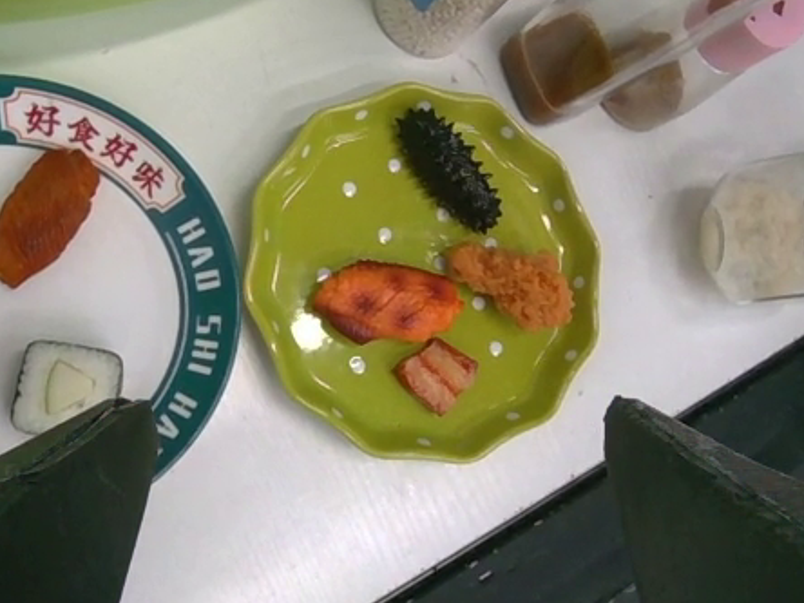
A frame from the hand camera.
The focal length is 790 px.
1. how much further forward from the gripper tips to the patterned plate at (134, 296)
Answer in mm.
163 millimetres
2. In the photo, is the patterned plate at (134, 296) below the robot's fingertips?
no
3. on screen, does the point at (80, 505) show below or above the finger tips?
below
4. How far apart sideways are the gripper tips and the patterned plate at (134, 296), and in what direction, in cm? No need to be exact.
left 12 centimetres
